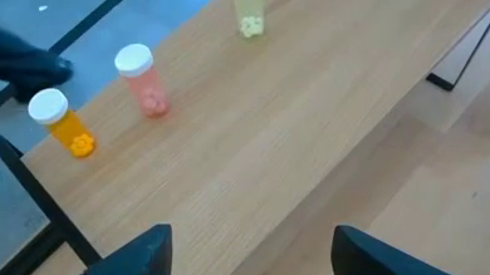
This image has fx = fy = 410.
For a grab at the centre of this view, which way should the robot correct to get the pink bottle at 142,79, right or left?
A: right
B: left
B
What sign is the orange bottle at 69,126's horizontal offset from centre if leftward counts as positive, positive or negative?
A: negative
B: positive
B
